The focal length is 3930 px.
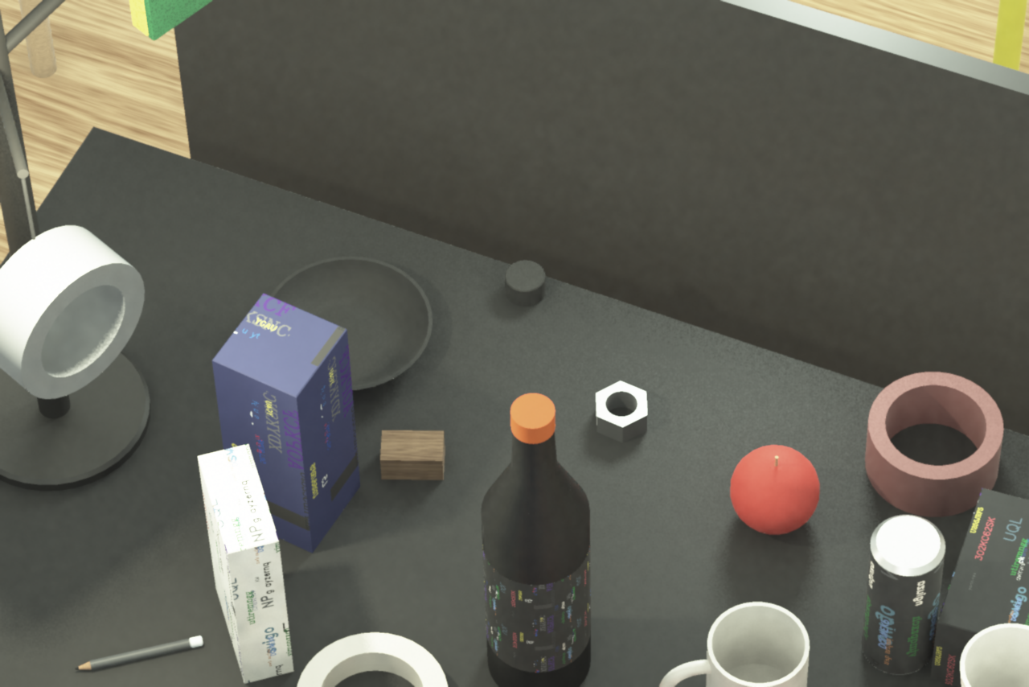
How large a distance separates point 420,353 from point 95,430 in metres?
0.257

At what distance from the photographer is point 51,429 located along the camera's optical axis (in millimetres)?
3012

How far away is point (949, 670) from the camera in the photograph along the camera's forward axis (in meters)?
2.855

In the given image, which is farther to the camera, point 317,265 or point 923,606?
point 317,265

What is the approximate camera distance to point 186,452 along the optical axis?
3.013 m

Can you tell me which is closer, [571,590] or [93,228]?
[571,590]

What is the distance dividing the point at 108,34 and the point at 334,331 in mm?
1451

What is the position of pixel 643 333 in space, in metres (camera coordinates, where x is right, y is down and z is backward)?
(0.101, -0.008, -3.077)

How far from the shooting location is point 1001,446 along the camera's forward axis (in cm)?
295.9

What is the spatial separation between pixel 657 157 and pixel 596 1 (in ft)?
0.562

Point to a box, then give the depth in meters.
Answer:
(246, 563), 2.767 meters

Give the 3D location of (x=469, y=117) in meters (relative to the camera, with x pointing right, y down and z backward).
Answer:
(-0.037, -0.188, -3.268)

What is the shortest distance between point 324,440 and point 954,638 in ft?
1.575

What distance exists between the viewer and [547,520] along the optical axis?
8.886 ft

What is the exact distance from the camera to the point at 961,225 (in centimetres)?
310.8

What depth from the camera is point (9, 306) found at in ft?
8.773

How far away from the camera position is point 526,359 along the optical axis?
3.063 m

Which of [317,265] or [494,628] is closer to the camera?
[494,628]
